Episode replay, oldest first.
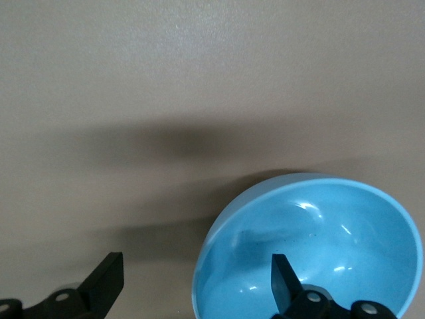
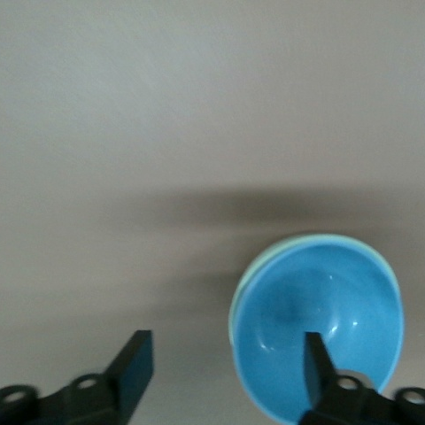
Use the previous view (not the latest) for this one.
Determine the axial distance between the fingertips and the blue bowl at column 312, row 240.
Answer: 2.3 centimetres
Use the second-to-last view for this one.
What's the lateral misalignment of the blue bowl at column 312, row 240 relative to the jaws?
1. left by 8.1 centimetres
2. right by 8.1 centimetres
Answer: 2.
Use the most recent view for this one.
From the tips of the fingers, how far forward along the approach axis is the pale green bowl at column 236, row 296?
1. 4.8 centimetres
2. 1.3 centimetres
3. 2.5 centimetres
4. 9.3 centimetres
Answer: 4.
